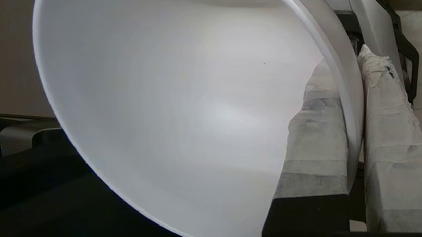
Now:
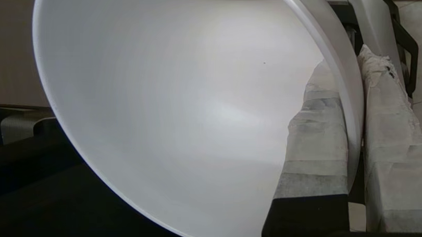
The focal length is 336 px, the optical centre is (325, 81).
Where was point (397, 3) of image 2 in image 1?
[399, 13]
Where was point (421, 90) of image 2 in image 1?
out of view
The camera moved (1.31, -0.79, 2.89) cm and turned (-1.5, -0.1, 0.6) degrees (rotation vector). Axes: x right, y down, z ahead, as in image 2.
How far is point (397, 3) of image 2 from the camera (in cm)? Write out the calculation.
Same point in image 1: (399, 13)
Lens distortion: small
With the camera's turn undone = (399, 13) rotated by (1.5, 0.1, -0.6) degrees = (399, 3)
Parallax in x = 399 − 397 = 2 px, too small to triangulate
Estimated depth ≈ 103.6 cm
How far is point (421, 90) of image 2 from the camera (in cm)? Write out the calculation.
Same point in image 1: out of view, so can't triangulate
Estimated depth ≈ 114.0 cm
